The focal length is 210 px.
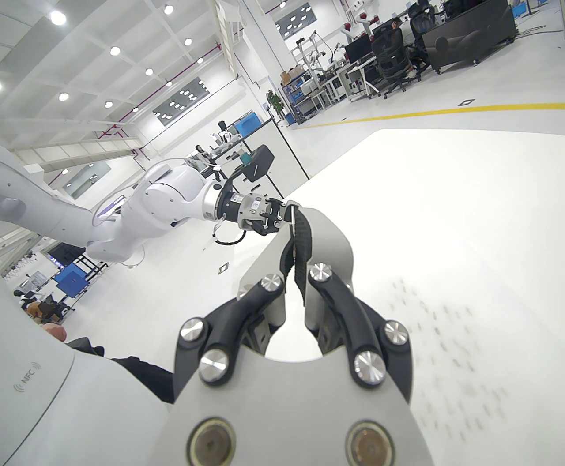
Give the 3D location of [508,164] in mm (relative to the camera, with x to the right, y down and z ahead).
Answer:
(313, -82, 282)

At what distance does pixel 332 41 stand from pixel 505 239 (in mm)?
6732

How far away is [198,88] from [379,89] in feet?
14.465

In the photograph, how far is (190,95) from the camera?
5.365 metres

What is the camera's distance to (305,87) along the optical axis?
16.698 ft

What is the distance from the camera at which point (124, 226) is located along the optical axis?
1.350 ft

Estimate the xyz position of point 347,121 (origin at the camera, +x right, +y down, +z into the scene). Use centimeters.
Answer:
(110.9, -183.4, 382.3)

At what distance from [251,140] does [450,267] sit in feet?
5.870

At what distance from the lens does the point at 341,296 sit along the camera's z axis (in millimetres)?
77

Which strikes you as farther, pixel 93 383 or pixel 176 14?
pixel 176 14

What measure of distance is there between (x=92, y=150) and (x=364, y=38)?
631.7 cm

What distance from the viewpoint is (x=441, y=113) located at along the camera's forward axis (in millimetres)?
2123

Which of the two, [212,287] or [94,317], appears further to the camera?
[94,317]

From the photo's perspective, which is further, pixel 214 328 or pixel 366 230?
pixel 366 230

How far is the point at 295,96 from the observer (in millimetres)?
5223

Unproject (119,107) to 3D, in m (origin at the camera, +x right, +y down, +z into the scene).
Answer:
(-4.186, -2.879, 4.955)

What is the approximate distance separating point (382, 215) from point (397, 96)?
158.44 inches

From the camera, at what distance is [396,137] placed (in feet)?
1.838

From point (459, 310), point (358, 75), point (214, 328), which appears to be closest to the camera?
point (214, 328)

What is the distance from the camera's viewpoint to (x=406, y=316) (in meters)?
0.215

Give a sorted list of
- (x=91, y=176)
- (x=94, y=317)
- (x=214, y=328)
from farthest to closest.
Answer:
(x=91, y=176), (x=94, y=317), (x=214, y=328)

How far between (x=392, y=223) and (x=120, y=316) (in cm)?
383.1

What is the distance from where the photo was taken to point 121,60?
144.54 inches
